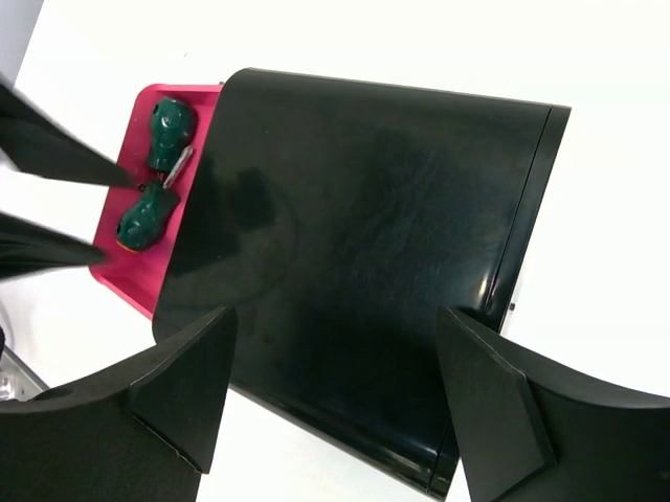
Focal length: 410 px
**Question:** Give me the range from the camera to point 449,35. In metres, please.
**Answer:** 0.382 m

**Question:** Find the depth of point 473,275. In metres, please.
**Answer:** 0.178 m

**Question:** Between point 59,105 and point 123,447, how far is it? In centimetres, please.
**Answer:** 73.2 cm

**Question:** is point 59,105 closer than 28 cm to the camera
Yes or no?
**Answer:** No

